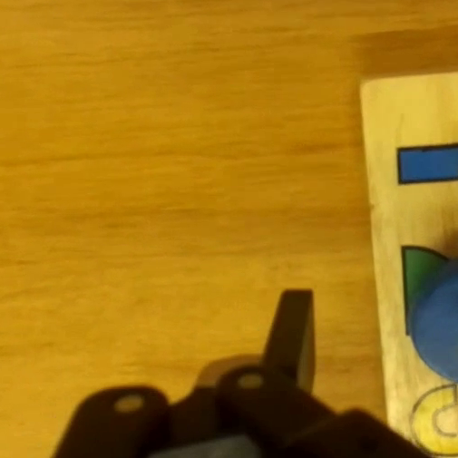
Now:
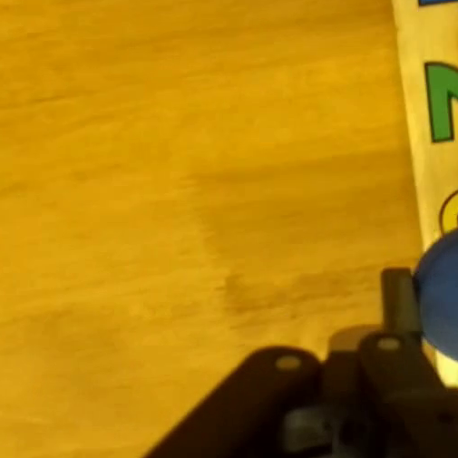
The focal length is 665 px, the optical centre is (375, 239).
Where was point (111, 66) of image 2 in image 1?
[55, 237]
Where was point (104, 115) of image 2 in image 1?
[42, 289]
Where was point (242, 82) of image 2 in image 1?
[210, 269]
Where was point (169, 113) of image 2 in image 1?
[119, 294]
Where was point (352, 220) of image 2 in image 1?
hidden
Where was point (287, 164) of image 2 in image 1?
[254, 360]
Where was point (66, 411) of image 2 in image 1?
out of view
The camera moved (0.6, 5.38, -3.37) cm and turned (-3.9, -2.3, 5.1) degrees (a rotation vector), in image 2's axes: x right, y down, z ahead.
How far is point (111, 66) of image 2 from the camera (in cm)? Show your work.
Same point in image 1: (55, 237)
Lens distortion: small
With the camera's turn undone = (55, 237) rotated by (3.9, 2.3, -5.1) degrees = (86, 219)
Shift in y = 219 - 66 = 153 px
Pixels from centre = 219 - 239 = -20 px
Depth = (focal length * move down - pixels from centre * move ahead) / shift = (665 * 5.38 - (-20) * (-3.37)) / 153 = (3577.7 - 67.4) / 153 = 3510.3 / 153 = 22.9 cm
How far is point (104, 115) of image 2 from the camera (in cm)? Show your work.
Same point in image 1: (42, 289)
Lens distortion: small
With the camera's turn undone = (42, 289) rotated by (3.9, 2.3, -5.1) degrees = (80, 271)
Shift in y = 271 - 115 = 156 px
Pixels from centre = 271 - 239 = 32 px
Depth = (focal length * move down - pixels from centre * move ahead) / shift = (665 * 5.38 - 32 * (-3.37)) / 156 = (3577.7 - (-107.84)) / 156 = 3685.54 / 156 = 23.6 cm
